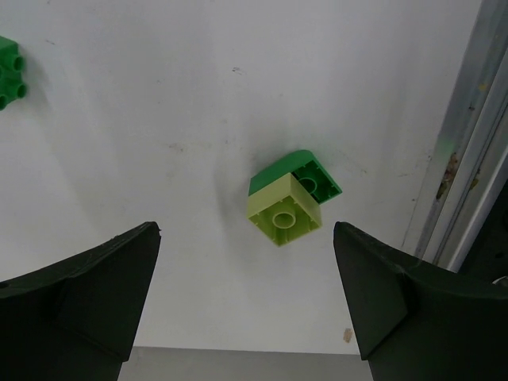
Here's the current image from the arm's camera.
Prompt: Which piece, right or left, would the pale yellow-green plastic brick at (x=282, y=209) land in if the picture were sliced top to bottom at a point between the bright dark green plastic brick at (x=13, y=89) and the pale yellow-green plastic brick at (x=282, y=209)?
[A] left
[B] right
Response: [B] right

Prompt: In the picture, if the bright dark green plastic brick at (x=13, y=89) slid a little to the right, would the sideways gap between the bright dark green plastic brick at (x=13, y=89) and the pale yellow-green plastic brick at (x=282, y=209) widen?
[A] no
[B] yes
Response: [A] no

